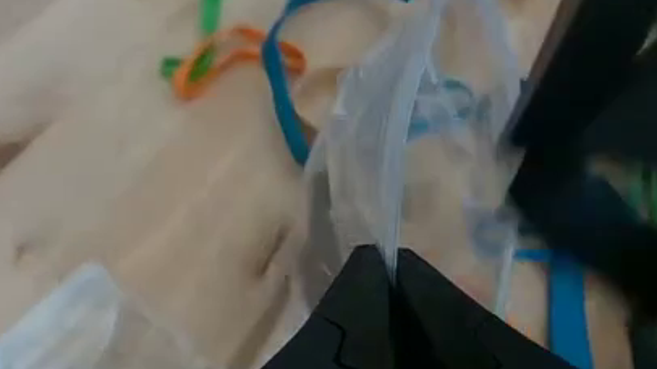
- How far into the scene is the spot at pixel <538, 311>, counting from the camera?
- 258 millimetres
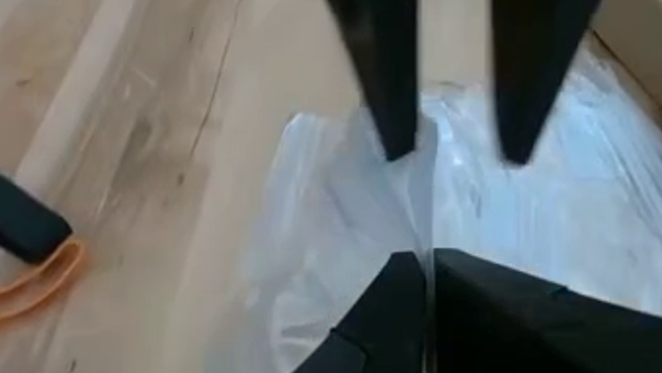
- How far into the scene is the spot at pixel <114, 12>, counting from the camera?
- 371 millimetres
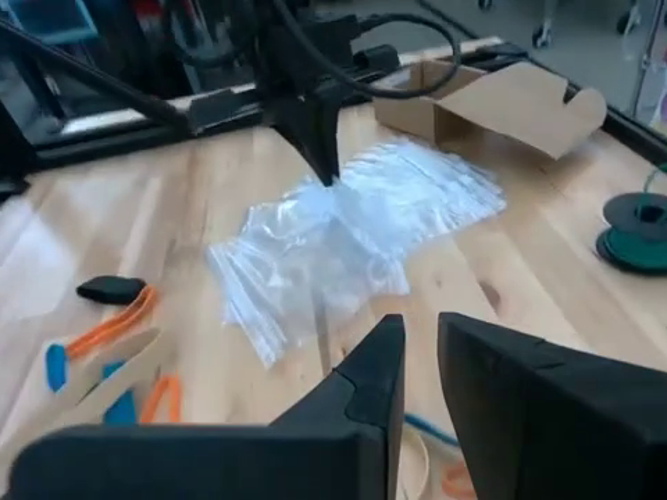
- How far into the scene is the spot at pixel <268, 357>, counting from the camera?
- 330 millimetres
